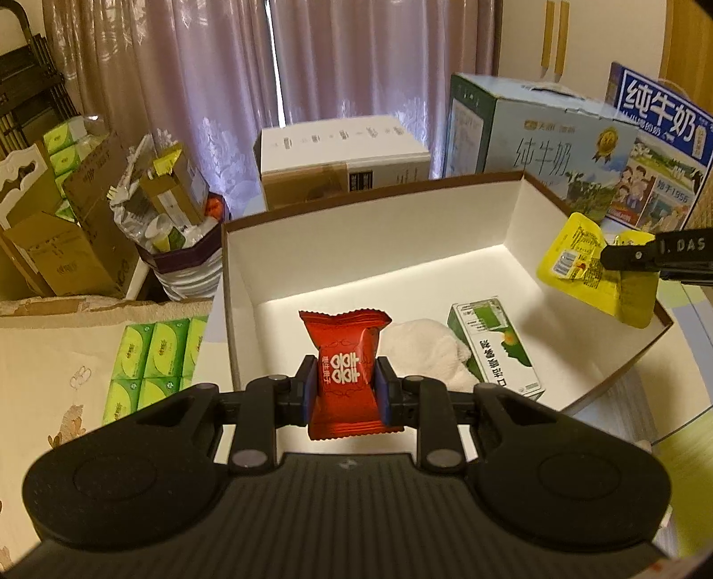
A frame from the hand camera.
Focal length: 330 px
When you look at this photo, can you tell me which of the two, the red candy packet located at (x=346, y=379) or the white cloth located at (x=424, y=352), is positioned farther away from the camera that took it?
The white cloth.
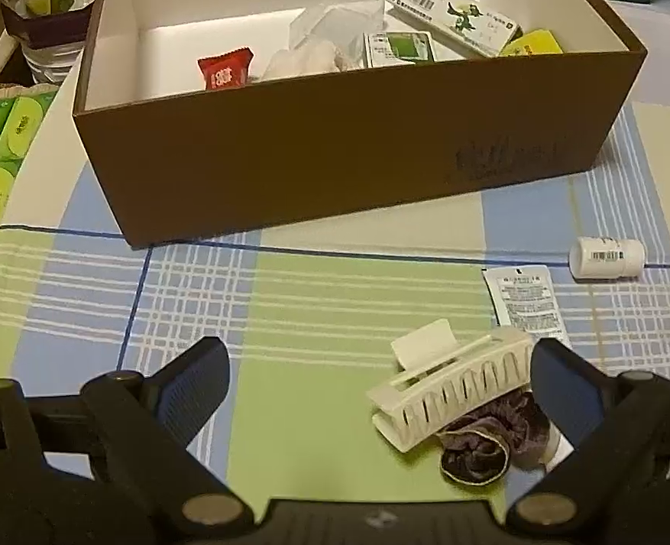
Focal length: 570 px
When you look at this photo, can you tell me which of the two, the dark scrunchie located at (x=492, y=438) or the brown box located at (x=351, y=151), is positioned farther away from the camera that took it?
The brown box.
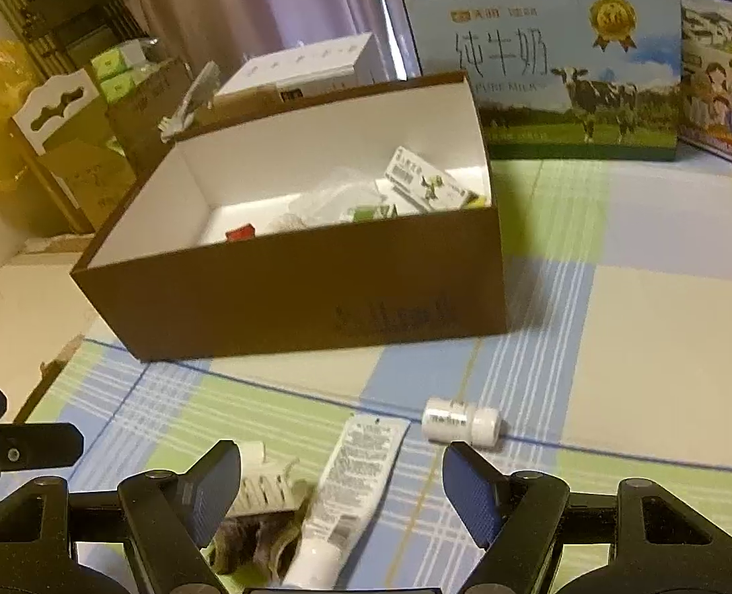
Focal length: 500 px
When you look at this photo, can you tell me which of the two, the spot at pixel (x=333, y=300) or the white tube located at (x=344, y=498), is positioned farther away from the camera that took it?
The spot at pixel (x=333, y=300).
